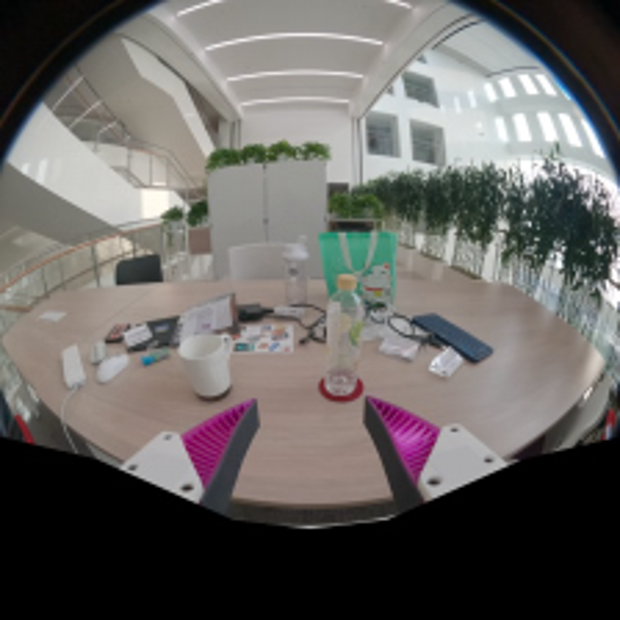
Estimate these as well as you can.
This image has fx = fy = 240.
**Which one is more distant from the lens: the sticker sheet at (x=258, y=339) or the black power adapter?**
black power adapter

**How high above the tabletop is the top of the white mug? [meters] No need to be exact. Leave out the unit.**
0.11

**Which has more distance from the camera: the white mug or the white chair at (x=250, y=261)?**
white chair

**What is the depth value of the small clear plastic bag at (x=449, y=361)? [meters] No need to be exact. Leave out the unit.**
0.49

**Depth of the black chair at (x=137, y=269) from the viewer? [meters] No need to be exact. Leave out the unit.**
1.45

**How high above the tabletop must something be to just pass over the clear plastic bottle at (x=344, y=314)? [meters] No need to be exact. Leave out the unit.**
0.21

